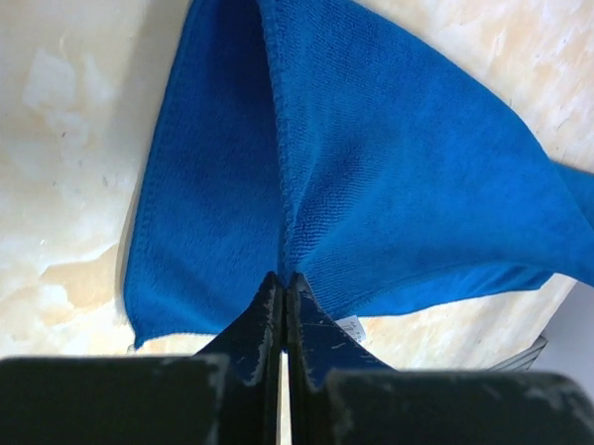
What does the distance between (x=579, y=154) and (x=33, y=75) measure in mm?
463

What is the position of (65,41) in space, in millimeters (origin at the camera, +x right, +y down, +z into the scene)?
(-69, -54, 125)

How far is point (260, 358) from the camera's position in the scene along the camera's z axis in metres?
0.077

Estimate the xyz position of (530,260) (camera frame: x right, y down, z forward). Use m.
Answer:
(0.223, 0.036, 0.414)

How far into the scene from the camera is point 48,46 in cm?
12.3

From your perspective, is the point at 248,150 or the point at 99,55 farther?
the point at 248,150

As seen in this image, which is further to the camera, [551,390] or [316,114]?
[316,114]

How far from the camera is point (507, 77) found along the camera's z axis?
276mm

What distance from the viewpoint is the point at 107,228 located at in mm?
164

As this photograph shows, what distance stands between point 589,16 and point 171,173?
0.308 meters

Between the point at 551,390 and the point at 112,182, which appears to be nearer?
the point at 551,390

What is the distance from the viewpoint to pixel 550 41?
285mm

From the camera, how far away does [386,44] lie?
19.4 centimetres

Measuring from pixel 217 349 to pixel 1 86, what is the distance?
103mm

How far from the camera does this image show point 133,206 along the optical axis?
0.545ft

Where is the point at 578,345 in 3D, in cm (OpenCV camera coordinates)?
(51.9, 22.7, 79.4)

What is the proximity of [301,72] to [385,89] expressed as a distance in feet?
0.167

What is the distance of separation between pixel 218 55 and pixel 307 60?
0.040 metres

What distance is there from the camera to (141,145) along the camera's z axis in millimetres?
155

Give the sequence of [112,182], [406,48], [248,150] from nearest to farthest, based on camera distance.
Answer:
[112,182] → [248,150] → [406,48]

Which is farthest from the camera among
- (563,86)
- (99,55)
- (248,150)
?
(563,86)

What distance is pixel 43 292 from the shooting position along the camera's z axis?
6.33 inches

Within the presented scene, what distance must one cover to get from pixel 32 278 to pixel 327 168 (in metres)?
0.132
